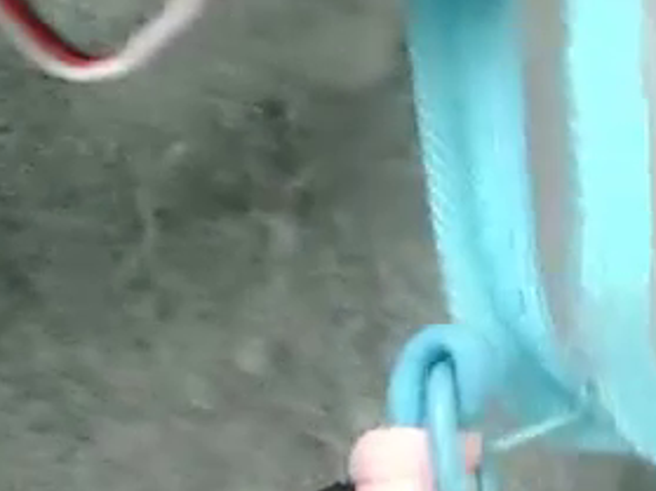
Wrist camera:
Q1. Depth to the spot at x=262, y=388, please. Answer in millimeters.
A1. Somewhere near 248 millimeters.

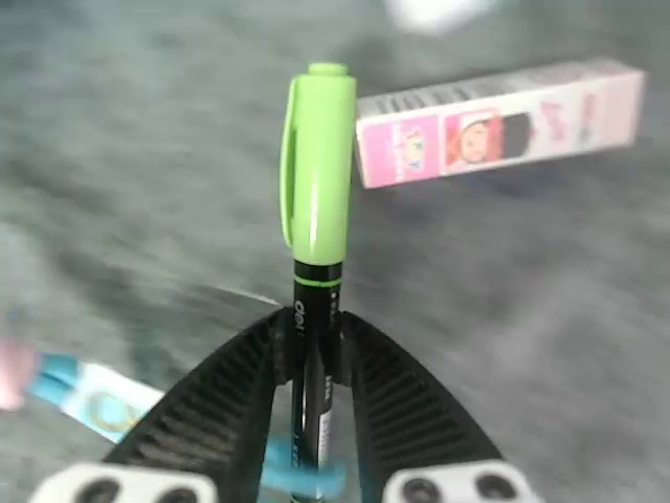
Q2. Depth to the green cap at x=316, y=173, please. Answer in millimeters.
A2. Somewhere near 102 millimeters.

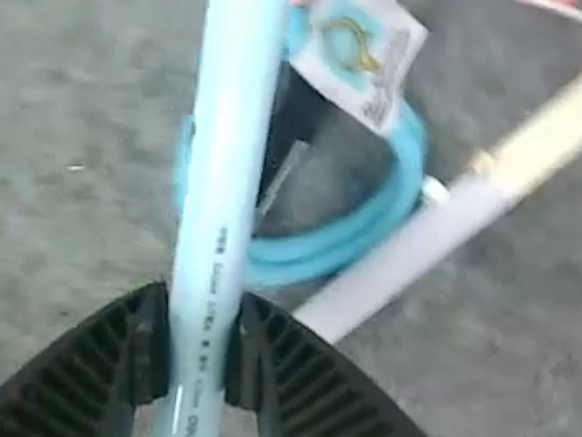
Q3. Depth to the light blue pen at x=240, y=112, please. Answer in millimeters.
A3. Somewhere near 115 millimeters.

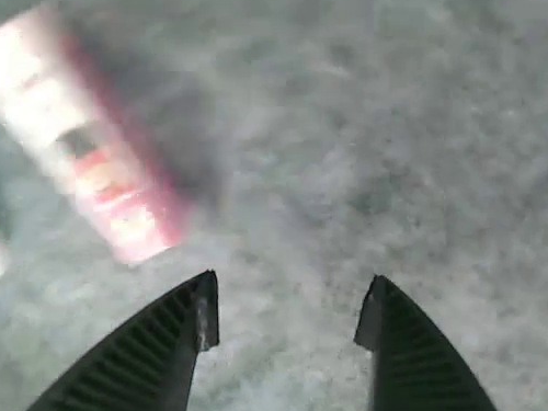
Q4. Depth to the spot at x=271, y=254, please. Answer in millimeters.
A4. Somewhere near 142 millimeters.

